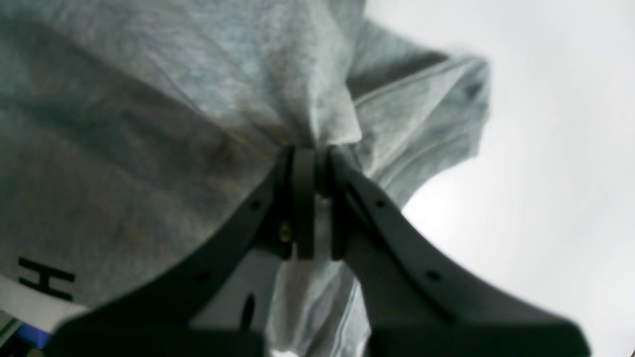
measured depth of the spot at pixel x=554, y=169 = 7.7 in
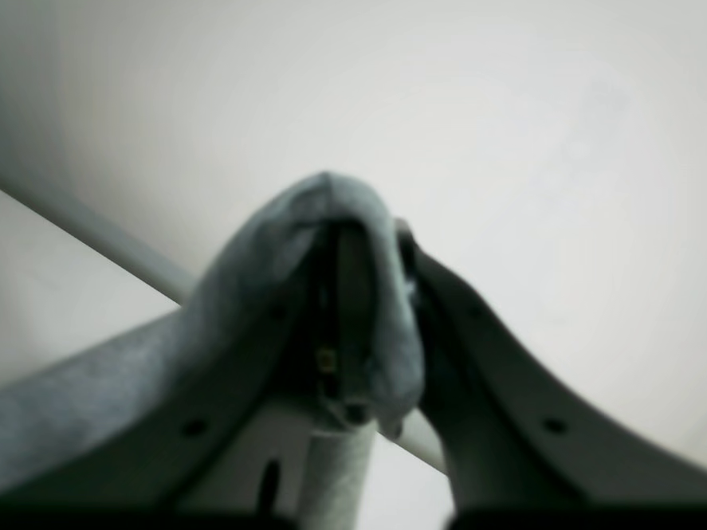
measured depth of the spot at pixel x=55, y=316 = 20.7 in
